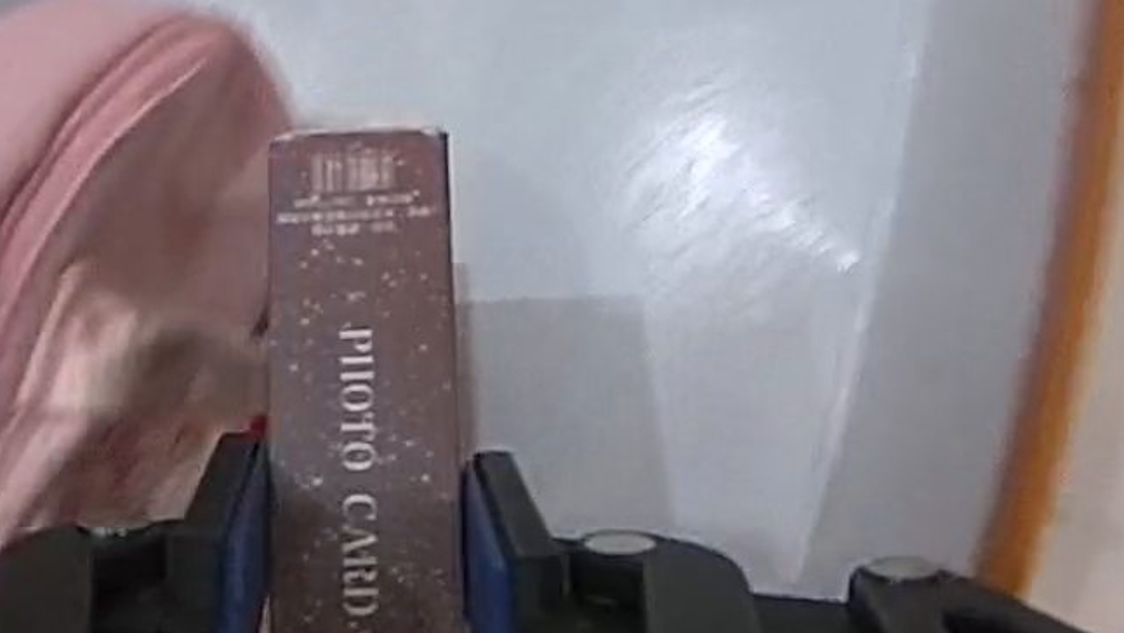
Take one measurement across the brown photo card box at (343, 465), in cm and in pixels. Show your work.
Actual size ≈ 2.0 cm
Endpoints: (272, 466), (463, 465)
Size in pixels = √((463 - 272)² + (466 - 465)²) = 191 px
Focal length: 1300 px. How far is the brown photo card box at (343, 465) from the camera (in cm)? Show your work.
Distance = focal length · actual size / size in pixels = 1300 · 2.0 / 191 = 13.6 cm
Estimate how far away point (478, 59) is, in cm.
26.8
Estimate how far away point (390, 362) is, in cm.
13.4
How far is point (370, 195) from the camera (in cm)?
14.2
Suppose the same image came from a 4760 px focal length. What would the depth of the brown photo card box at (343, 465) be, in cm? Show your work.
Distance = focal length · actual size / size in pixels = 4760 · 2.0 / 191 = 49.8 cm
